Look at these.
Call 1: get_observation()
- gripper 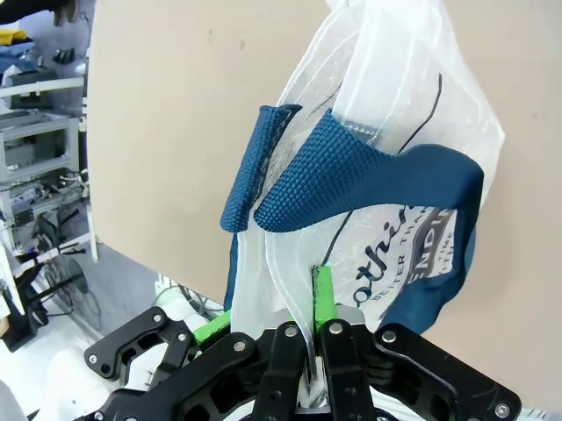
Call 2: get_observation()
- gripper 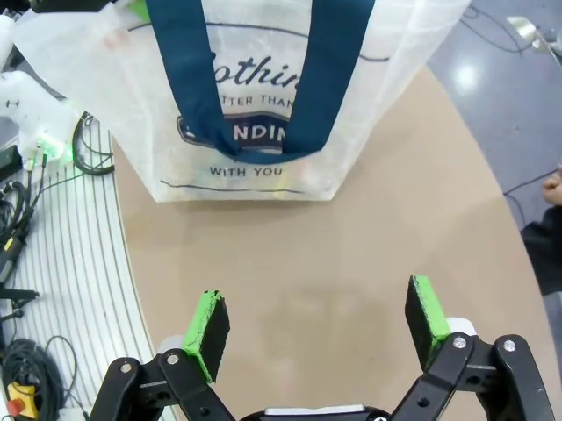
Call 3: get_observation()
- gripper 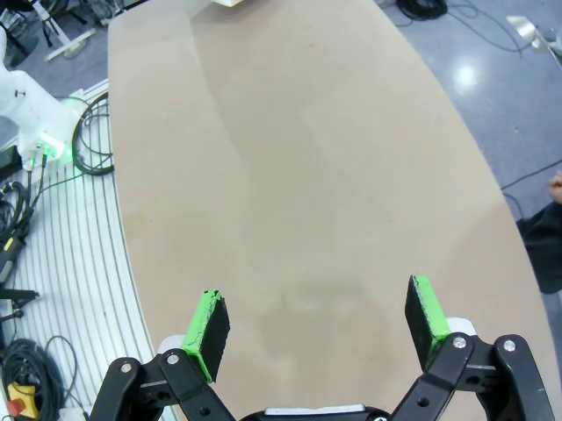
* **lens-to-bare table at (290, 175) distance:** 45.2 cm
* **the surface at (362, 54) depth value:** 52.6 cm
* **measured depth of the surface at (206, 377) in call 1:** 8.8 cm
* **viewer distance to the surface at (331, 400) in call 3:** 35.7 cm
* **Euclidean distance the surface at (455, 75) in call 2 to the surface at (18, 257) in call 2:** 216.6 cm
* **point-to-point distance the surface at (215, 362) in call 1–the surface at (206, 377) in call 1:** 0.7 cm
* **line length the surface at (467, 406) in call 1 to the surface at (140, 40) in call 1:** 54.2 cm
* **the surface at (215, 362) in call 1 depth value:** 9.3 cm
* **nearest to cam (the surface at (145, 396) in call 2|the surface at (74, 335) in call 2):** the surface at (145, 396) in call 2
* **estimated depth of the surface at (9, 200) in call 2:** 56.0 cm
